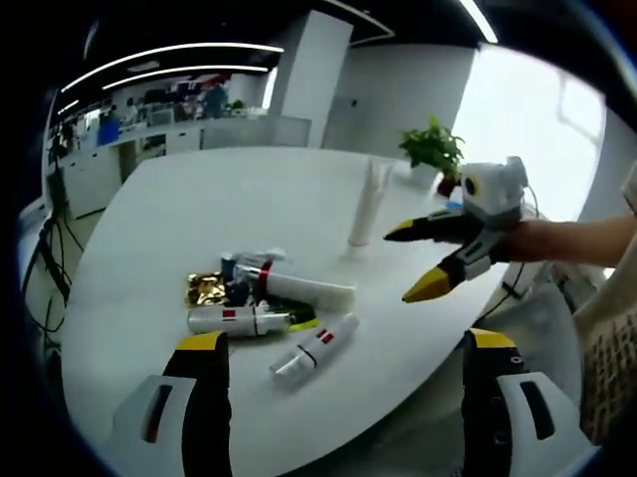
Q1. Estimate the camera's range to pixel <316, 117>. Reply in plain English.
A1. It's about 251.0 cm away.

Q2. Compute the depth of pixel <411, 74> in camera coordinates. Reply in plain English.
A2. Somewhere near 200.5 cm.

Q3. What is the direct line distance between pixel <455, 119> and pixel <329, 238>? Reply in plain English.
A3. Looks like 246.9 cm.

